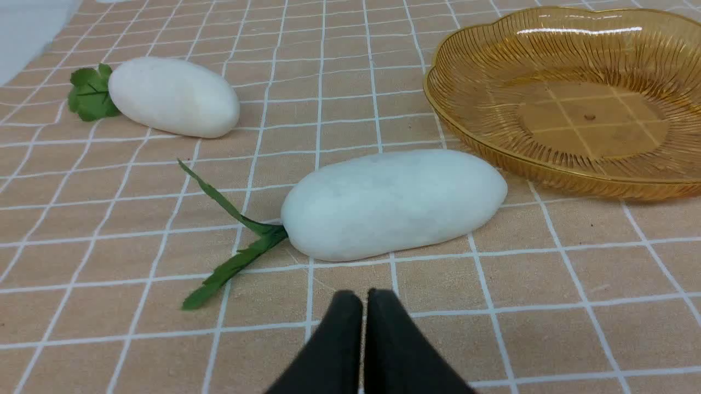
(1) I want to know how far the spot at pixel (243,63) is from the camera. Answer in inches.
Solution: 19.3 inches
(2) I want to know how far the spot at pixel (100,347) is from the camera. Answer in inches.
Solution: 10.0 inches
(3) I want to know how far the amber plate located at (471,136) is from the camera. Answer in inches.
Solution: 12.3 inches
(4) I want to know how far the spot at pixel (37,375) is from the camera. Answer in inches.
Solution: 9.6 inches
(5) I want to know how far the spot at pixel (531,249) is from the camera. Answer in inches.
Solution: 11.1 inches
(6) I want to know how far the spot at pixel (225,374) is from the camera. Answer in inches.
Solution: 9.3 inches
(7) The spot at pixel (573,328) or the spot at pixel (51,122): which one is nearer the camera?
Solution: the spot at pixel (573,328)
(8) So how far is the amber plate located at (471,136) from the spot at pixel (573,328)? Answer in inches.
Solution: 5.1 inches
